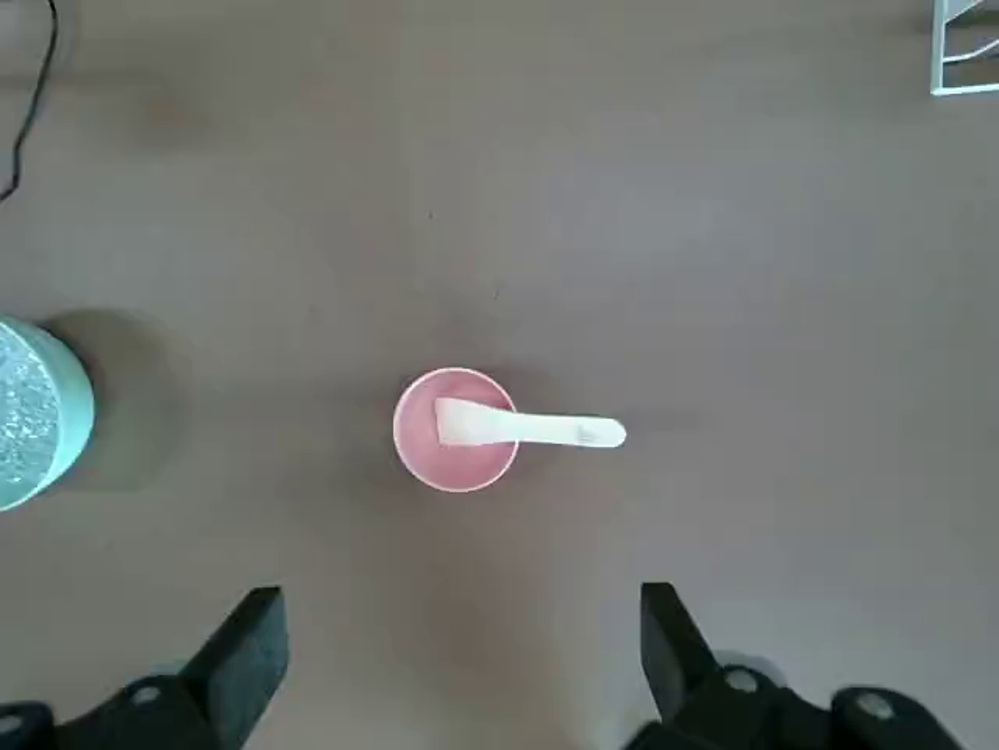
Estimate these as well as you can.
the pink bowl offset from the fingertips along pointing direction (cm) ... 44
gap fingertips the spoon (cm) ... 39
